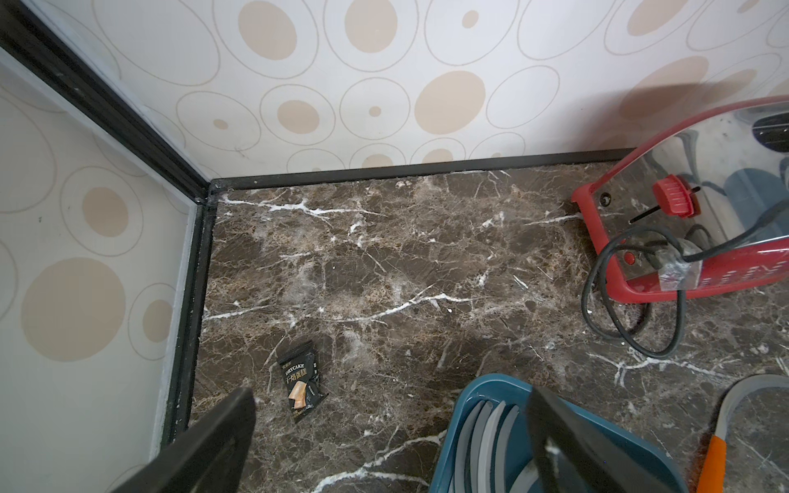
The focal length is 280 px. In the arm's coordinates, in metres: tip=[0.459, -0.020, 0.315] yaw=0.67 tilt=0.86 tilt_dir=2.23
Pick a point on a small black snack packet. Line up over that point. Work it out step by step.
Small black snack packet: at (300, 362)
Going straight down, the gripper lands at: (387, 377)
Error right in the picture ≈ -0.114 m
Error up in the picture ≈ 0.019 m
Picture right, in the arm's axes = (cos(yaw), sin(yaw)) = (cos(0.67), sin(0.67)) = (0.784, 0.621)
Picture up, in the arm's axes = (-sin(yaw), cos(yaw)) = (-0.621, 0.784)
Move = error right * picture right + error up * picture up = -0.114 * (0.784, 0.621) + 0.019 * (-0.621, 0.784) = (-0.101, -0.056) m
Target = tip + move = (0.459, -0.020) + (-0.101, -0.056) = (0.358, -0.076) m
Distance to move = sqrt((-0.101)^2 + (-0.056)^2) = 0.115 m
Lined up to begin with (within 0.02 m)? 0.115 >= 0.02, so no
